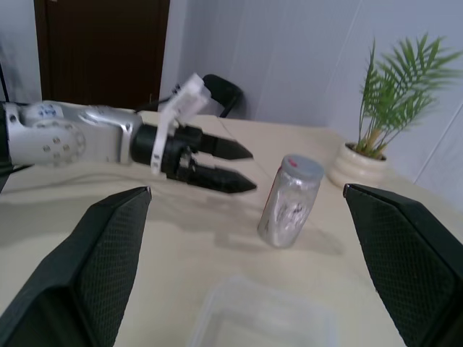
How long is the small silvery metal jar from one end to the other in centimetres?
11.9
Is the breadth of the small silvery metal jar smaller than 7.7 centimeters? (yes/no)
Yes
